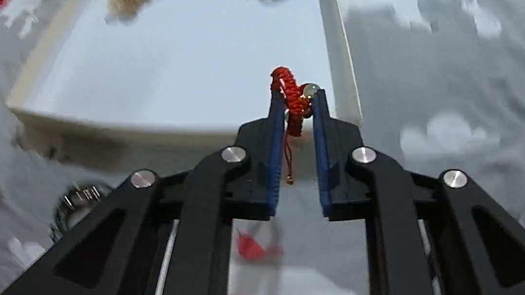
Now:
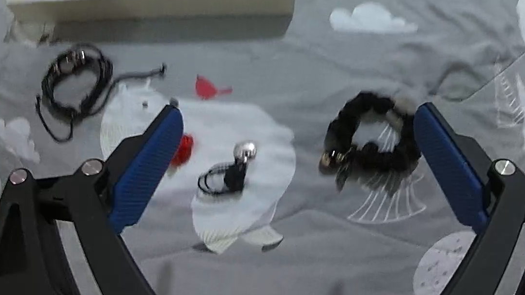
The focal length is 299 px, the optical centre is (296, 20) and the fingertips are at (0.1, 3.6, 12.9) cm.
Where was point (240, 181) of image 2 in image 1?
out of view
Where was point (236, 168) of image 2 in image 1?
out of view
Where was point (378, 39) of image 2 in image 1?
[458, 164]
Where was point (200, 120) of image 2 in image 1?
[247, 286]
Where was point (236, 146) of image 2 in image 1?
out of view
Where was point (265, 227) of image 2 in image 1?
out of view
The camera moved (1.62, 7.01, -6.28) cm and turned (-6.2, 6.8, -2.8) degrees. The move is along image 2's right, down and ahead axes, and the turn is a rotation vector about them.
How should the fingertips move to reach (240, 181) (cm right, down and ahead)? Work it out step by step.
Match in image 1: out of view, so can't triangulate
Estimated depth ~ 16.5 cm
Right of the camera ~ -3.5 cm
Down from the camera ~ 10.1 cm
From the fingertips = (right, down, depth) - fingertips = (-3.5, 10.1, 16.5) - (0.1, 3.6, 12.9) = (-3.6, 6.5, 3.6) cm
Would closing now pinch that exact spot? no
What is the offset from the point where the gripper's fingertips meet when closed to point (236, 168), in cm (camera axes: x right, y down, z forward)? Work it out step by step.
Match in image 1: out of view, so can't triangulate
Estimated depth ~ 16.8 cm
Right of the camera ~ -3.8 cm
Down from the camera ~ 9.3 cm
From the fingertips = (right, down, depth) - fingertips = (-3.8, 9.3, 16.8) - (0.1, 3.6, 12.9) = (-3.9, 5.7, 3.9) cm
Would closing now pinch that exact spot? no
